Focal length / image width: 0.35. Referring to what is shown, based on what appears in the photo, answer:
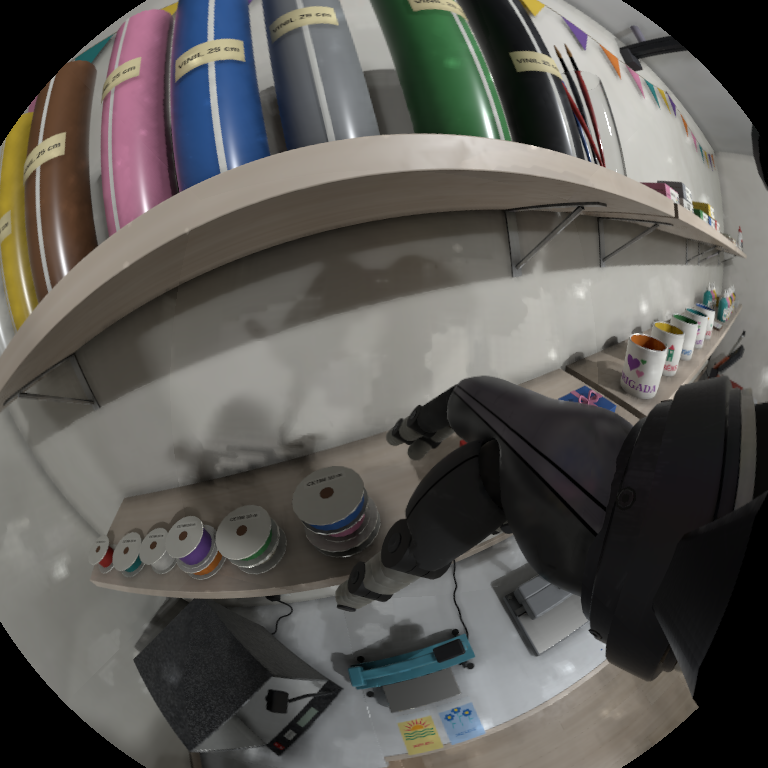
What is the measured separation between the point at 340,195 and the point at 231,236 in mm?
76

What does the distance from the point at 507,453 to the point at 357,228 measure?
1.045 ft

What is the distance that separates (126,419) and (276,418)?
0.923 feet

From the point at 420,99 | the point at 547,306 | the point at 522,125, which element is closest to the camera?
the point at 420,99

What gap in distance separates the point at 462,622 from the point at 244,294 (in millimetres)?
920

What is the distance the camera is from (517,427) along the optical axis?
65 millimetres

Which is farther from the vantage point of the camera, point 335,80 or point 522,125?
point 522,125

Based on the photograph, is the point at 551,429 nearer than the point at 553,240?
Yes

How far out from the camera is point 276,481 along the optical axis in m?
0.374

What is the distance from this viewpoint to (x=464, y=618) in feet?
1.827

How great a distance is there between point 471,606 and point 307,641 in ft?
1.686

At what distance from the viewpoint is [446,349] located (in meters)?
0.398

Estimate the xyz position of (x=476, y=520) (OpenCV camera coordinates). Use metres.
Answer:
(0.026, 0.039, 0.068)

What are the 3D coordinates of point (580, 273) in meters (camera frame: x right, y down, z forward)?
(0.378, -0.213, 0.398)

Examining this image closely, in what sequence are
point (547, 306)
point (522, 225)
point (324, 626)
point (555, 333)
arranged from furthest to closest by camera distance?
point (324, 626), point (555, 333), point (547, 306), point (522, 225)

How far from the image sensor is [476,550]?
0.730 metres

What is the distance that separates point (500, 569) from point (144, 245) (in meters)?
1.000

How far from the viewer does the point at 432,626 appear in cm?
55.7

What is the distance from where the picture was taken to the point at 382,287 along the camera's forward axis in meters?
0.336

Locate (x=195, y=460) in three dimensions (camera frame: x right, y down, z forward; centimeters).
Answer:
(-32.0, 13.0, 37.3)

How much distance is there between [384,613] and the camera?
0.621 m

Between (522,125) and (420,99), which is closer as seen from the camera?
(420,99)

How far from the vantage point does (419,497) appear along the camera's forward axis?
0.080m
